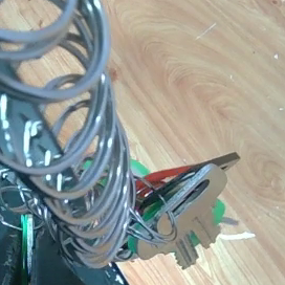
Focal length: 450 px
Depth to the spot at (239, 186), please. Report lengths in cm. 42.2 cm.
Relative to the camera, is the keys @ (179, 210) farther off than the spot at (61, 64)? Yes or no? No.
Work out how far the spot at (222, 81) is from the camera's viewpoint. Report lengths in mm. 447 mm.
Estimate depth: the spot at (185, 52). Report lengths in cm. 46.8 cm.
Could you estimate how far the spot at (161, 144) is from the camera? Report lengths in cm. 46.0 cm.
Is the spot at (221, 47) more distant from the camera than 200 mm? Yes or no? Yes.
